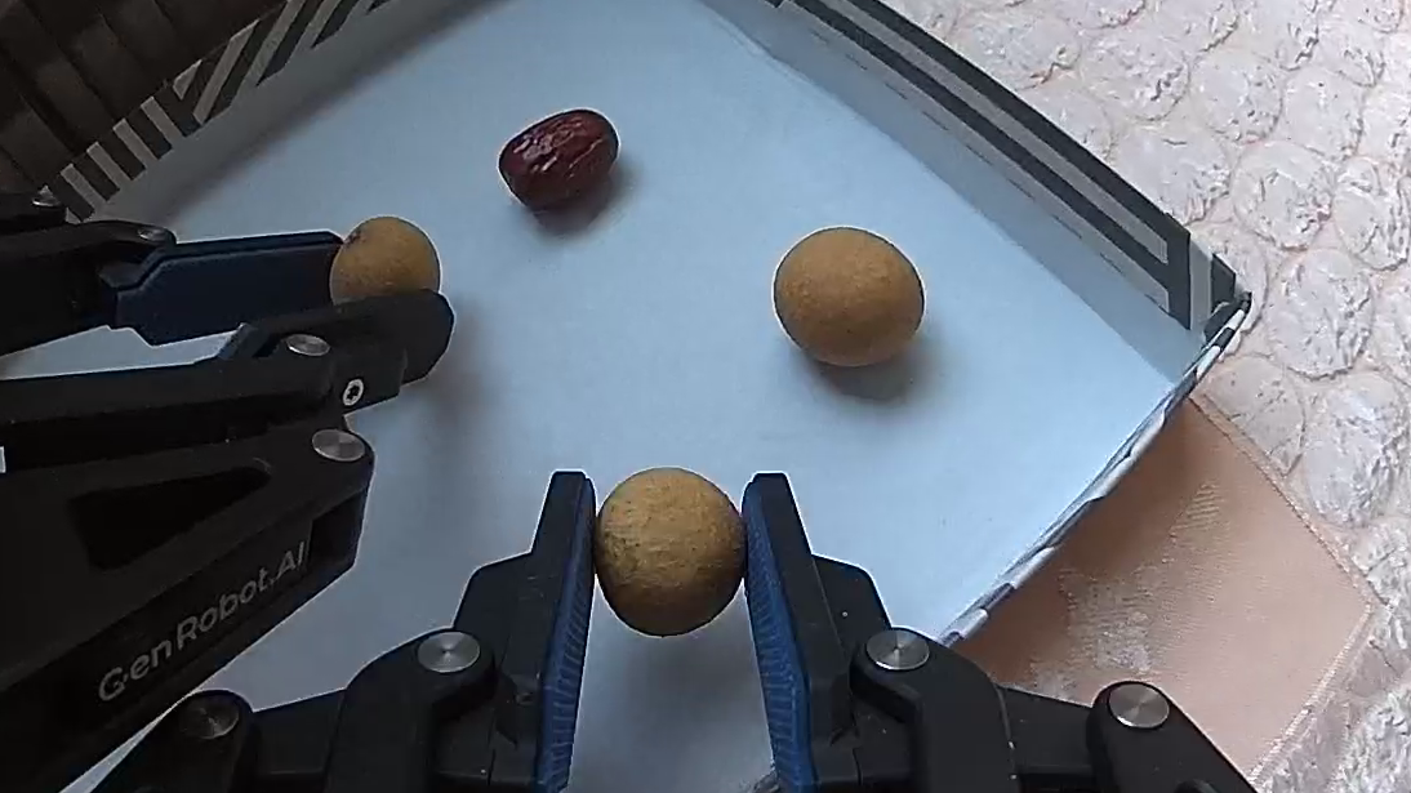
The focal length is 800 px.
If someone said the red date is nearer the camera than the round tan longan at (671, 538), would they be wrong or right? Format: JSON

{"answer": "wrong"}

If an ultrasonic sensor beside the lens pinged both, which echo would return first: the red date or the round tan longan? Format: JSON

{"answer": "the round tan longan"}

